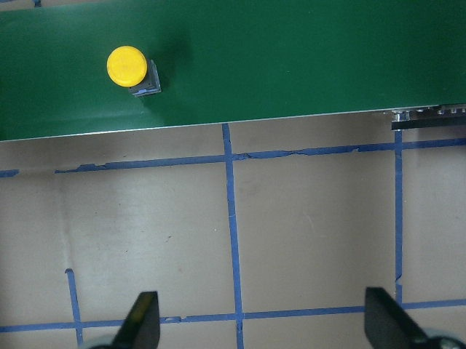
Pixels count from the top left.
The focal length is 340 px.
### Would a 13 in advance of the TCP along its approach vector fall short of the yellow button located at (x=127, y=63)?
No.

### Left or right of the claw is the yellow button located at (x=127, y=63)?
Left.

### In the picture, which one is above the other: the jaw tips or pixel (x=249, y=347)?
The jaw tips.

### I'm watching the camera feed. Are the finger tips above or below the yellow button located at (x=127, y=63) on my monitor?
Below.

